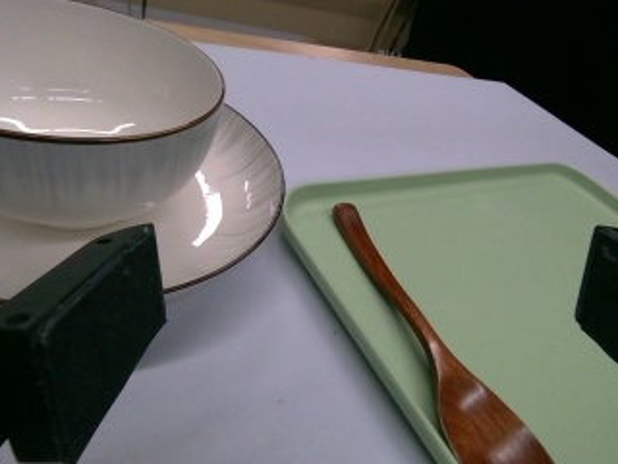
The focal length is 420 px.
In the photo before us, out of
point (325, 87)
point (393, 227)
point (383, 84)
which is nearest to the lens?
point (393, 227)

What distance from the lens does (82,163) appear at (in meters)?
0.130

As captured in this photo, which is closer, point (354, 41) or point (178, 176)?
point (178, 176)

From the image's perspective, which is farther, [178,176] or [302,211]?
[302,211]

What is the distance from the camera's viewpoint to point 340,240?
246 millimetres

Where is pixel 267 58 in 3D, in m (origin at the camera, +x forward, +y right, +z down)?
(0.426, -0.042, -0.175)

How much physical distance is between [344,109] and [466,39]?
125.2cm

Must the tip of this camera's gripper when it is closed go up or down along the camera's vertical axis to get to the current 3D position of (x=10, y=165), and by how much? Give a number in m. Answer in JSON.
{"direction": "up", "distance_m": 0.022}

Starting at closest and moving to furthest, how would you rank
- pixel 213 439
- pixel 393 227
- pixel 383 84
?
1. pixel 213 439
2. pixel 393 227
3. pixel 383 84

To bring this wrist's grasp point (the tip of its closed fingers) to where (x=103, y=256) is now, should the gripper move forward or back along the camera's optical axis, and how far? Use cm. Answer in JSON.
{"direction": "back", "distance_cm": 3.6}

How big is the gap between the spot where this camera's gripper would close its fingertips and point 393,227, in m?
0.166

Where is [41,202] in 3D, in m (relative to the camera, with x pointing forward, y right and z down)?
(0.140, -0.087, -0.010)

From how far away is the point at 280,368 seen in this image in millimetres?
177

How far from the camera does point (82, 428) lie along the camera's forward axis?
65 mm

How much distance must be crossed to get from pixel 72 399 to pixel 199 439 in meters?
0.098

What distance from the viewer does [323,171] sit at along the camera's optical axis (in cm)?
30.2

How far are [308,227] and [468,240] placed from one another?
0.395ft

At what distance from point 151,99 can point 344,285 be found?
0.137m

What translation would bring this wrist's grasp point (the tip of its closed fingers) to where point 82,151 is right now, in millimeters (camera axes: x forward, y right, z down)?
(17, -82, -26)

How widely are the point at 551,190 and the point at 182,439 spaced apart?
396 mm

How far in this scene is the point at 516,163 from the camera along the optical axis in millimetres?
435

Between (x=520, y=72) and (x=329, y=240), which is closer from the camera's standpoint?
(x=329, y=240)

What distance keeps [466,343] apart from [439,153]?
0.220m

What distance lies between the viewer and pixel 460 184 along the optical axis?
1.134 feet

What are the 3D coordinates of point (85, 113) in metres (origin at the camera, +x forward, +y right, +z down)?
(0.212, -0.110, -0.059)

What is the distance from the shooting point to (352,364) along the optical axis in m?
0.188

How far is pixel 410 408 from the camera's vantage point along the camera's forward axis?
0.165 meters
